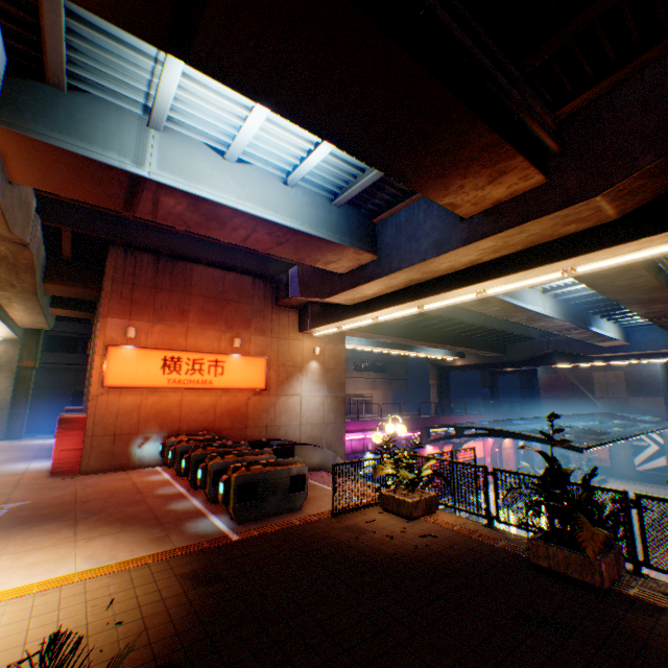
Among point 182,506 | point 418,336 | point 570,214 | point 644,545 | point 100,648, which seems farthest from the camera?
point 418,336

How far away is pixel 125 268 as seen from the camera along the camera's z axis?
1377 centimetres

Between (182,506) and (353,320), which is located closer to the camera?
(182,506)

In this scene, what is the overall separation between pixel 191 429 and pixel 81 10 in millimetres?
13153

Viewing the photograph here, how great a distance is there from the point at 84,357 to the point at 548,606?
1527 inches

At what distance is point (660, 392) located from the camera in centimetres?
3603

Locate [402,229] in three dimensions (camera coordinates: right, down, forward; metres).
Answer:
(2.23, -3.43, 10.91)

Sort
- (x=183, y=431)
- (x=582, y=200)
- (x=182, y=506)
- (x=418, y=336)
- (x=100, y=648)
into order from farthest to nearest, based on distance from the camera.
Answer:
(x=418, y=336) > (x=183, y=431) > (x=182, y=506) > (x=582, y=200) > (x=100, y=648)

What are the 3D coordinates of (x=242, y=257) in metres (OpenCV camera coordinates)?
(-4.67, -3.93, 17.09)

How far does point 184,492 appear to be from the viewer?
9883 mm

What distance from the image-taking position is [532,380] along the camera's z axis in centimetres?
6481

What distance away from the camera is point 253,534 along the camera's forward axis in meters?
6.89

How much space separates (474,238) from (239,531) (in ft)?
29.3

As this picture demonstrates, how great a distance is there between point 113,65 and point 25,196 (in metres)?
5.14

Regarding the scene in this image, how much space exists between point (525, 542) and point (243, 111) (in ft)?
35.7

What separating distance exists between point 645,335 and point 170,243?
38394 mm

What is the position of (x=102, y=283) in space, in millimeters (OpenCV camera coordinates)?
(-11216, -2456, 16203)

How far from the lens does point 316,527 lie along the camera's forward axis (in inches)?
288

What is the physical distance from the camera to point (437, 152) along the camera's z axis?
6.71 metres

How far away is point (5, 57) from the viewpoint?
6172 millimetres

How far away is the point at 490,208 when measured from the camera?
8.52 metres

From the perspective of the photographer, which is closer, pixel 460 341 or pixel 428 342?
pixel 428 342

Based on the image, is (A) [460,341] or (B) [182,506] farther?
(A) [460,341]
